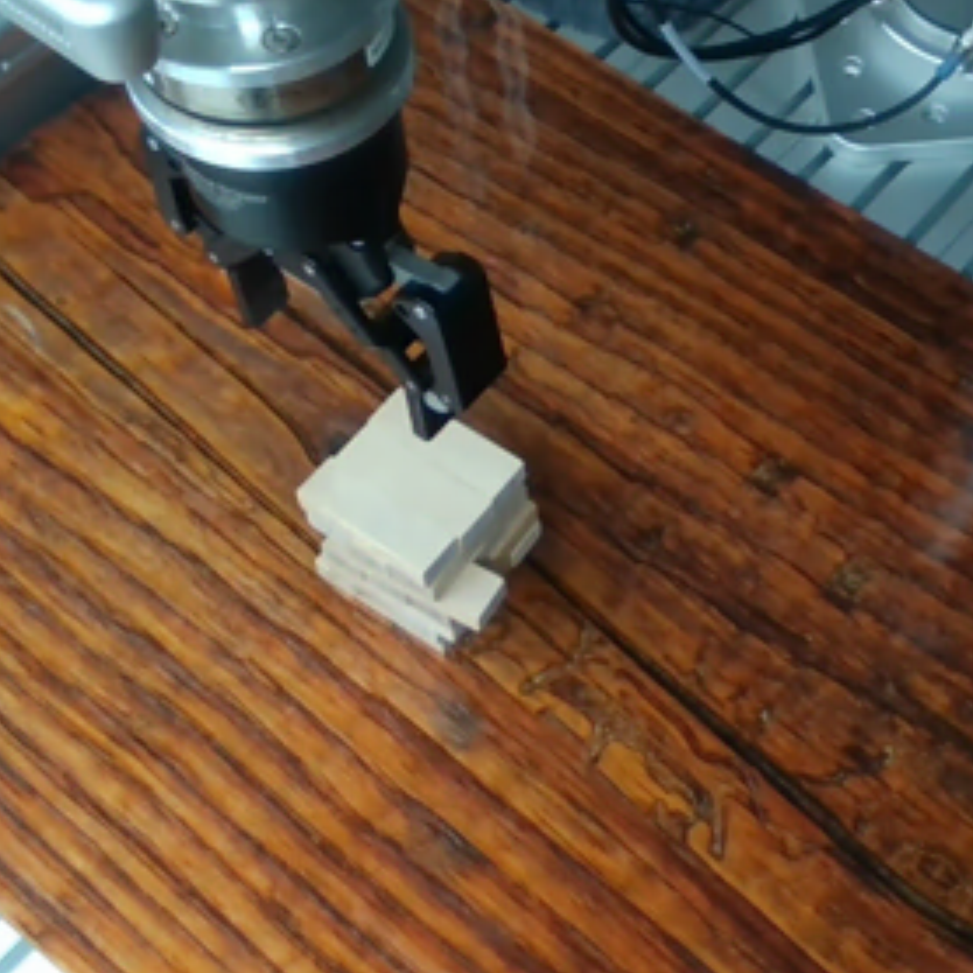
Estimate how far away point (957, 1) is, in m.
0.971
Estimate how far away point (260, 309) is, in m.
0.653
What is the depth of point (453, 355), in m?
0.557
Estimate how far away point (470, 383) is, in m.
0.578
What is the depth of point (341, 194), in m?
0.515
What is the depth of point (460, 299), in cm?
54.6
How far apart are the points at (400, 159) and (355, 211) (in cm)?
2.6
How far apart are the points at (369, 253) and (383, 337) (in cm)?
3.9
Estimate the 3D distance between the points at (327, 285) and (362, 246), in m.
0.026
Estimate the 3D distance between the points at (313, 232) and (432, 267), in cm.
4.2
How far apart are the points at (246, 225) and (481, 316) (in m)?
0.085
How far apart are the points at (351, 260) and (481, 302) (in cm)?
4.6
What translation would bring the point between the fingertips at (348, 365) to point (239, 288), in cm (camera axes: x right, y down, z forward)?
-4.0, -2.9, -1.3
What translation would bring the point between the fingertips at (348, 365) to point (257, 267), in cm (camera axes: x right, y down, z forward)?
-3.4, -3.8, -1.1
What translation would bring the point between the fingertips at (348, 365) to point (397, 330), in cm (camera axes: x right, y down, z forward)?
3.0, -0.6, -6.9
